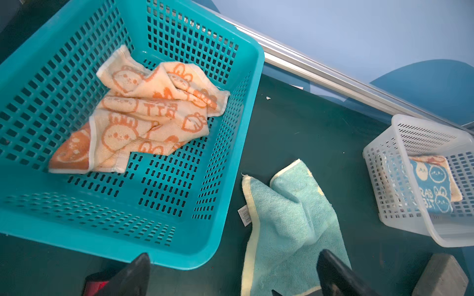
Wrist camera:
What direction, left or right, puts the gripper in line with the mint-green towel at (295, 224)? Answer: Right, I think.
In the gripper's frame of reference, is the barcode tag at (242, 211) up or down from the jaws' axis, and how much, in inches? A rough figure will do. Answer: For the arm to point straight at the barcode tag at (242, 211), its up/down shift in the gripper's own frame is 5 in down.
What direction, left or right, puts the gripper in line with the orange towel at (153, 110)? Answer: Left, I think.
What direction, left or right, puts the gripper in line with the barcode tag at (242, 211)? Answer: Right, I think.
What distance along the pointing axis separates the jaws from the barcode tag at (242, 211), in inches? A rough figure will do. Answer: 7 in ahead.
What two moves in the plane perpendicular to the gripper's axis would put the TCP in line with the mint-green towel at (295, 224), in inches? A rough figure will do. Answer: It's 5 in to the right and 6 in down in the gripper's frame.
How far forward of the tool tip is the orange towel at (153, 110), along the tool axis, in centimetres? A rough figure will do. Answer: Still 21 cm.
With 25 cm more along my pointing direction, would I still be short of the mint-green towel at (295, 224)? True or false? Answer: false
